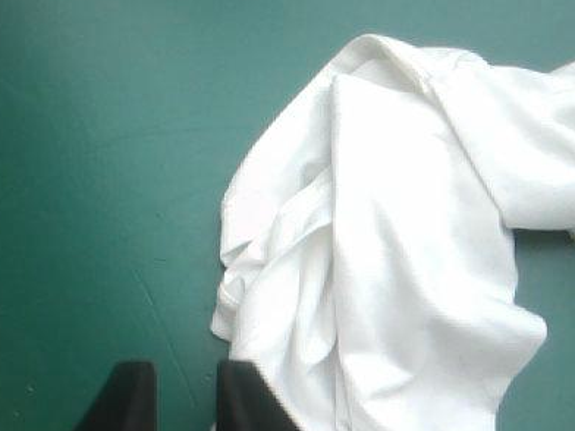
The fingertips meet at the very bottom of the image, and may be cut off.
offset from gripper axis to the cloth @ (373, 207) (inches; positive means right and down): (3.5, 1.6)
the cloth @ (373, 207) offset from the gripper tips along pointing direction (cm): 21.5
